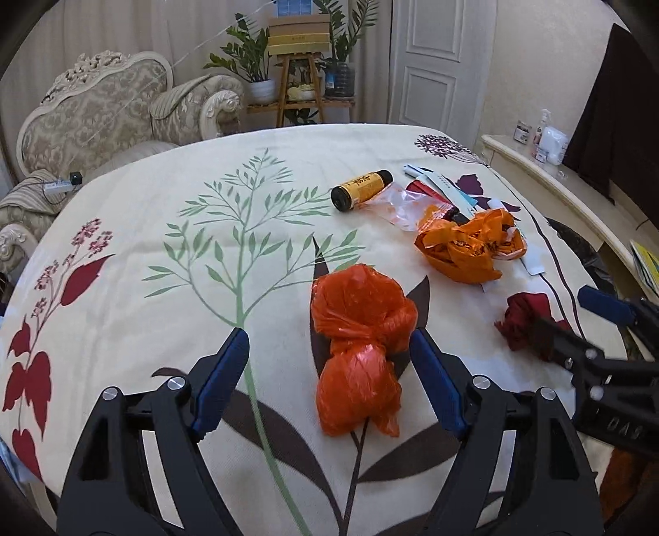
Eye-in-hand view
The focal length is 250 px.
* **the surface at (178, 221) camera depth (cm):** 22
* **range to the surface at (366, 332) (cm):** 12
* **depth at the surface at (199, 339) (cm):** 14
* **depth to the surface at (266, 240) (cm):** 20
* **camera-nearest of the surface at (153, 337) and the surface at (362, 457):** surface at (362, 457)
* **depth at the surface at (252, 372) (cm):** 13
